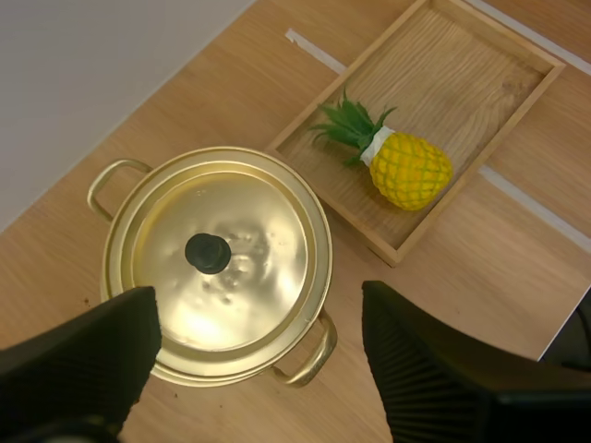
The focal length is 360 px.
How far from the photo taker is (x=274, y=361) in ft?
0.779

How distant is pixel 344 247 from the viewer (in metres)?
0.335

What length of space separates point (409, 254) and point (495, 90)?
0.191 metres

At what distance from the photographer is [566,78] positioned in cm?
36.9

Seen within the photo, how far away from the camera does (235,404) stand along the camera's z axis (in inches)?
11.94

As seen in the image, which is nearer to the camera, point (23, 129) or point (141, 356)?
point (141, 356)

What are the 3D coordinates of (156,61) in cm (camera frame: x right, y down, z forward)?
(-14.7, -16.1, 36.0)

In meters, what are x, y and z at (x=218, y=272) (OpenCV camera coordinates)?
(-0.059, 0.037, 0.254)

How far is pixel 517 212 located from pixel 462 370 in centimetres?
32.8

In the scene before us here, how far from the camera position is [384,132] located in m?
0.300

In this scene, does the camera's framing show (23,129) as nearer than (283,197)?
No

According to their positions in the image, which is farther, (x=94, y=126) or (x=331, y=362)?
(x=94, y=126)

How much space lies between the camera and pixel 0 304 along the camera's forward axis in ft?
1.089

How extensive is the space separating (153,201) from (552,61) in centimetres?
39.2

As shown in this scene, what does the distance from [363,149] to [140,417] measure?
297 millimetres

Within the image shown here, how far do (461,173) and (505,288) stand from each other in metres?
0.112

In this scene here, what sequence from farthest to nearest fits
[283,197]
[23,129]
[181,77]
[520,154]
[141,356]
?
[181,77] → [520,154] → [23,129] → [283,197] → [141,356]

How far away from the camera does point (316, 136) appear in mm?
356

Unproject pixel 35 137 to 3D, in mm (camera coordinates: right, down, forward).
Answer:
(-234, -73, 312)

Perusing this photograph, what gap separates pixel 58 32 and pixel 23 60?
1.29 inches

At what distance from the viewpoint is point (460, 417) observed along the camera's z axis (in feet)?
0.198

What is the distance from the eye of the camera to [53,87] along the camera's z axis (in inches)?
11.59

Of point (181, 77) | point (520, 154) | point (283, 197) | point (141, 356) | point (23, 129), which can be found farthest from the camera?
point (181, 77)
